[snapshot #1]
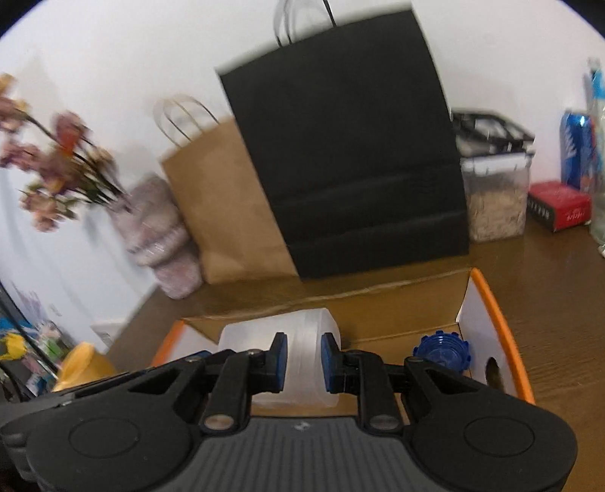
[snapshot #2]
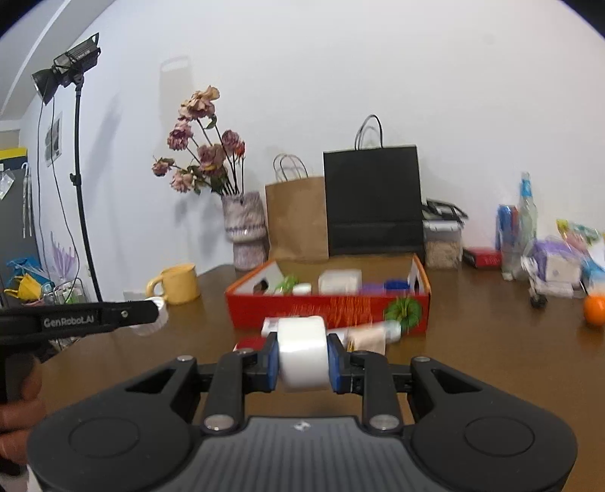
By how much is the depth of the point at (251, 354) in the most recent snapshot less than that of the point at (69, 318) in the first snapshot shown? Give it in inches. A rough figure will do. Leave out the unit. 39
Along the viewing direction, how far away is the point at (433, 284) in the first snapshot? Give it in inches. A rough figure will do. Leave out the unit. 9
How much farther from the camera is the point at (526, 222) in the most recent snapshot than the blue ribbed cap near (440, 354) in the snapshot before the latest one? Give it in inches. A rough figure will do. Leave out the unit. 15
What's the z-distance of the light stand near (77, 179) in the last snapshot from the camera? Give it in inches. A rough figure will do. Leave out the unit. 29
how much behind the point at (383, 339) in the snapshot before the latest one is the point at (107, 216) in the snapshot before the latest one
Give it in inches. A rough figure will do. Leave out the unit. 13
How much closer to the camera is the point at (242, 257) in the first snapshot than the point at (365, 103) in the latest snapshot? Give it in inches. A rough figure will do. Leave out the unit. 9
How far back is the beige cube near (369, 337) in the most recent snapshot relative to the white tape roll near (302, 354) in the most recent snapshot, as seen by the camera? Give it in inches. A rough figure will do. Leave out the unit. 8
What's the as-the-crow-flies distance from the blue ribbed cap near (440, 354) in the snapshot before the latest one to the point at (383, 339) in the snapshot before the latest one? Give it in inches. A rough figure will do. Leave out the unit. 3
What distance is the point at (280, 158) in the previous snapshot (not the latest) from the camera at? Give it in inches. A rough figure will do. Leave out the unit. 13
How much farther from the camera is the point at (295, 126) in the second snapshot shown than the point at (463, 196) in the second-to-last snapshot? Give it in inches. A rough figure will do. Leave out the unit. 20
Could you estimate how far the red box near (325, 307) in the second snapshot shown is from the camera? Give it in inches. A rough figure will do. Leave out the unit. 16
